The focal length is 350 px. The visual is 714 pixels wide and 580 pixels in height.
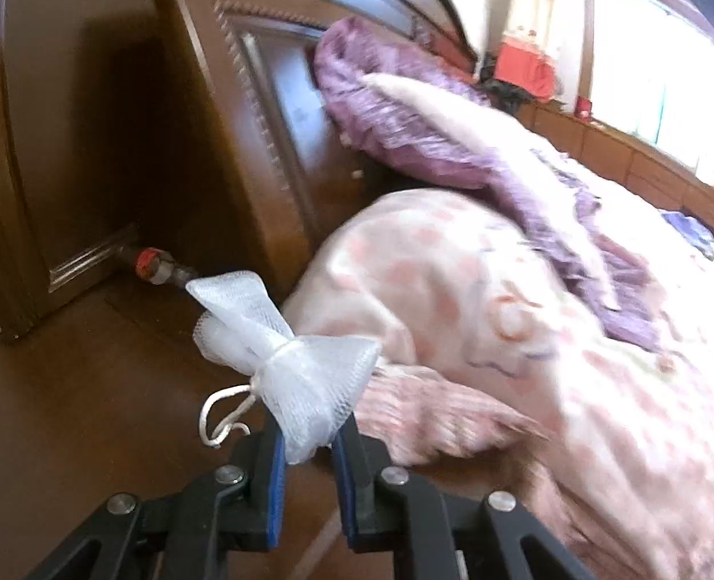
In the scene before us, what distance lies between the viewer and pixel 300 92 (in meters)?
0.286

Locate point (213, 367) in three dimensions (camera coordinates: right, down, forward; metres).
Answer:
(-0.097, 0.052, 0.220)

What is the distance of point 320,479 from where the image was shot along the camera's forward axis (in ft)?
0.544

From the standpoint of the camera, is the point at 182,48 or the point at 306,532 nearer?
the point at 306,532

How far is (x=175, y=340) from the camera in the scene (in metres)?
0.236

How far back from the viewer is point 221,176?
0.752 feet

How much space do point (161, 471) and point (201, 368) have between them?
0.081 metres

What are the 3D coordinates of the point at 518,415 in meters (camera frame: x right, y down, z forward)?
(0.096, 0.070, 0.180)

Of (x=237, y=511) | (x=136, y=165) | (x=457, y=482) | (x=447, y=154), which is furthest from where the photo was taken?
(x=447, y=154)

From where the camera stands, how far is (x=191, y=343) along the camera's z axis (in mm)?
236

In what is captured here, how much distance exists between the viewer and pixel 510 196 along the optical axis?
314 mm

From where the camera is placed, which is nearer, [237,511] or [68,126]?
[237,511]

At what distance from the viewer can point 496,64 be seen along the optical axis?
202.6 centimetres

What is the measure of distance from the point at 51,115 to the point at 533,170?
1.657 feet

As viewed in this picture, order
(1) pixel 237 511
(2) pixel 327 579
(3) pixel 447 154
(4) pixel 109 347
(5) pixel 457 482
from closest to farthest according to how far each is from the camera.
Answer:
(1) pixel 237 511 < (2) pixel 327 579 < (5) pixel 457 482 < (4) pixel 109 347 < (3) pixel 447 154

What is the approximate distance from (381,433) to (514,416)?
0.261ft

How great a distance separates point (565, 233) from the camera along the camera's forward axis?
345 millimetres

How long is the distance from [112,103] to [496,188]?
1.199 ft

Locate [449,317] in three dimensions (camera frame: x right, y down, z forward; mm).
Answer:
(61, 17, 226)

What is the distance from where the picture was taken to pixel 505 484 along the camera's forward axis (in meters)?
0.180

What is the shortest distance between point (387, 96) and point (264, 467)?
39.1 centimetres

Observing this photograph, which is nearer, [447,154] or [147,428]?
[147,428]

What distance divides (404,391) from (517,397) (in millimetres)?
83
